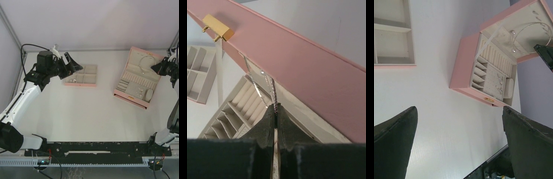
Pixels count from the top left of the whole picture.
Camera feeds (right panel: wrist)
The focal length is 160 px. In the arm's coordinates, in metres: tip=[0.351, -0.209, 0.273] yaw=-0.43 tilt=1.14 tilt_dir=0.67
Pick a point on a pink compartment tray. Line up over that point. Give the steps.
Pink compartment tray: at (411, 41)
Spot straight below the gripper: (374, 104)
Gap right in the picture ≈ 0.069 m
Gap up in the picture ≈ 0.148 m
Picture right, in the arm's axes = (cos(yaw), sin(yaw)) = (cos(-0.43), sin(-0.43)) = (0.909, -0.417)
Picture up, in the arm's axes = (-sin(yaw), cos(yaw)) = (0.417, 0.909)
Move = gap right × picture right + gap up × picture up = 0.069 × (0.909, -0.417) + 0.148 × (0.417, 0.909) = (0.124, 0.106) m
Target = tip + move = (0.351, -0.209) + (0.124, 0.106) = (0.475, -0.103) m
Distance to move = √(0.124² + 0.106²) = 0.163 m
Lined up already (within 0.02 m)? 0.163 ≥ 0.02, so no
